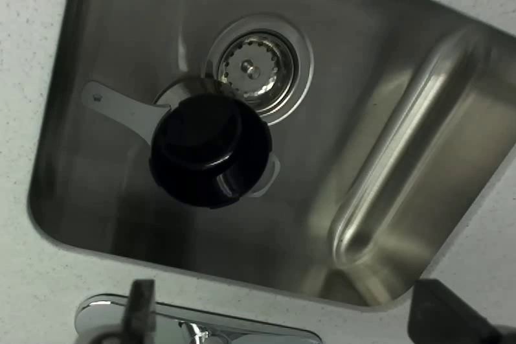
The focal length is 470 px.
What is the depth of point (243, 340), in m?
0.475
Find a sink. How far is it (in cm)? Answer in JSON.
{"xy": [277, 236], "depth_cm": 59.8}
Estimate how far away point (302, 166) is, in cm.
56.2
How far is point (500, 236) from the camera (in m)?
0.449
